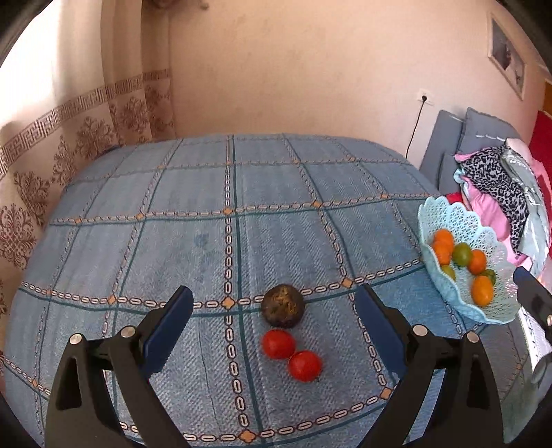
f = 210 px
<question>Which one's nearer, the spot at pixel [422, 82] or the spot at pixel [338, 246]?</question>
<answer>The spot at pixel [338, 246]</answer>
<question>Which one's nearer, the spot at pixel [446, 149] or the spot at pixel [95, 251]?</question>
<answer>The spot at pixel [95, 251]</answer>
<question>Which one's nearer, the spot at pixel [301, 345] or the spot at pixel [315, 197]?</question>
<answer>The spot at pixel [301, 345]</answer>
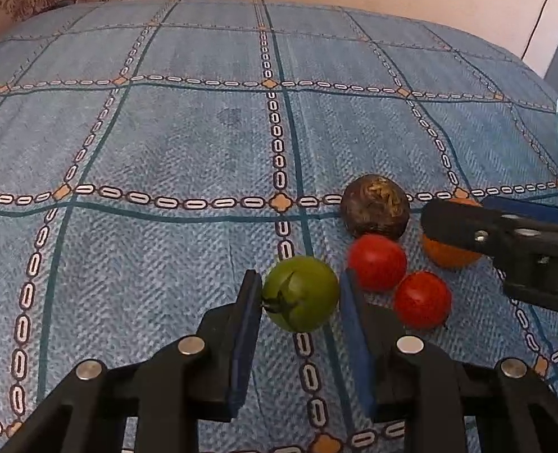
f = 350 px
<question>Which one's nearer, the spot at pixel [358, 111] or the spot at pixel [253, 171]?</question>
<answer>The spot at pixel [253, 171]</answer>
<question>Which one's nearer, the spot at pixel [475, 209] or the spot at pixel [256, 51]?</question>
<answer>The spot at pixel [475, 209]</answer>
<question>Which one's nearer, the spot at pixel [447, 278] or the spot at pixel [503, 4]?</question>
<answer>The spot at pixel [447, 278]</answer>
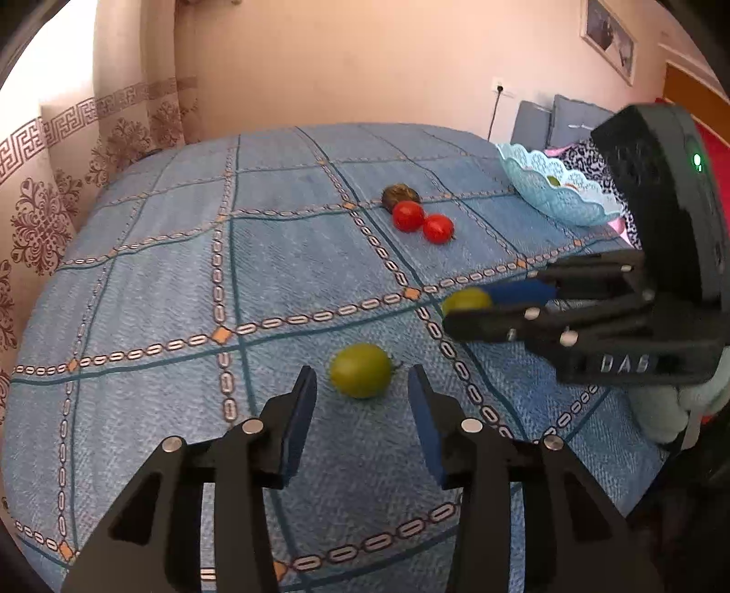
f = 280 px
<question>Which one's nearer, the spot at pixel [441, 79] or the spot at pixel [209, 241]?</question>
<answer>The spot at pixel [209, 241]</answer>
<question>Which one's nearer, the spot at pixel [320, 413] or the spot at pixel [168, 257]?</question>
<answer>The spot at pixel [320, 413]</answer>
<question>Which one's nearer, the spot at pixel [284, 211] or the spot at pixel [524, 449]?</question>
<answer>The spot at pixel [524, 449]</answer>
